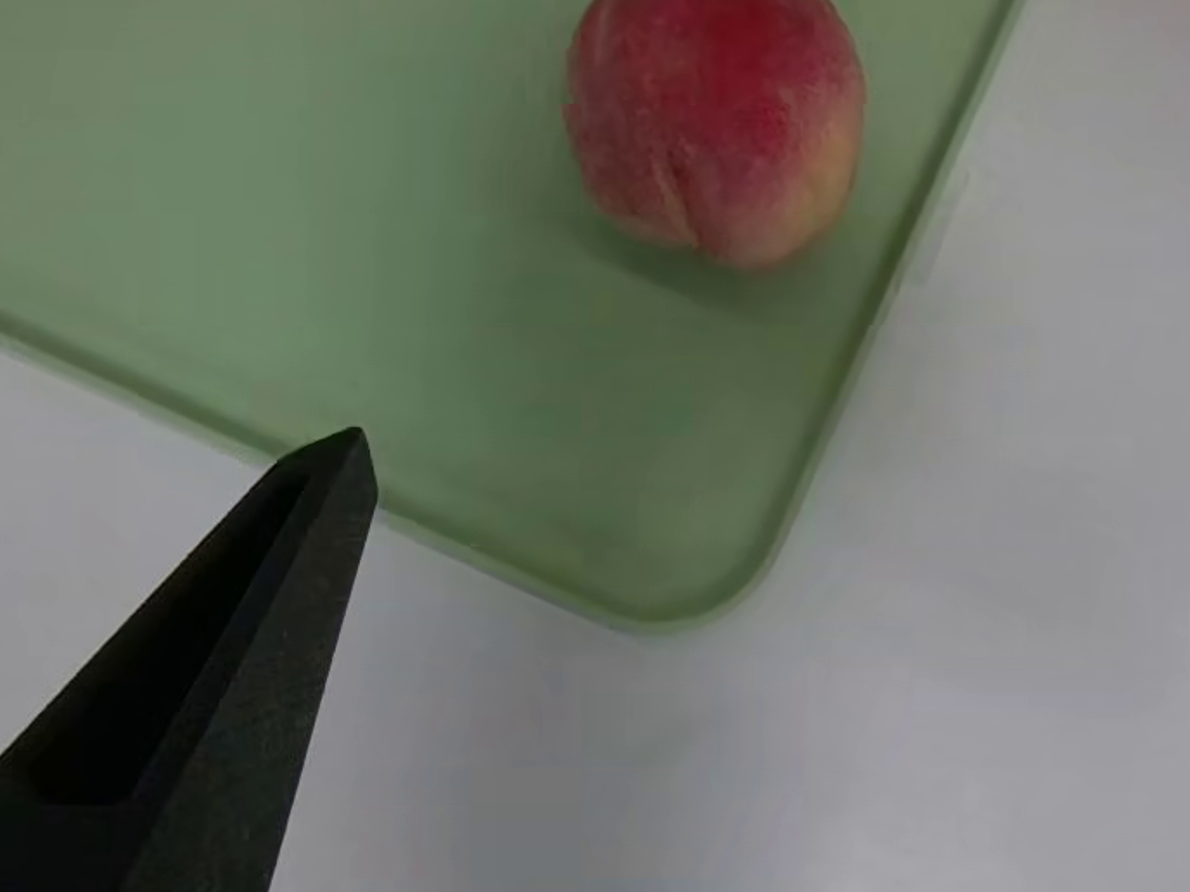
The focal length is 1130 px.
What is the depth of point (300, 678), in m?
0.10
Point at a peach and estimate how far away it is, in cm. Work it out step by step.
Location: (711, 113)
Edges: (570, 53), (858, 141)
Span in the image = sqrt((858 - 570)**2 + (141 - 53)**2) = 301 px
True span ~ 6.9 cm
Depth = focal length * true span / span in the image = 1130 * 6.9 / 301 = 25.9 cm
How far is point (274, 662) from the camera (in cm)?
9.2
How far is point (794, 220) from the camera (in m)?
0.26
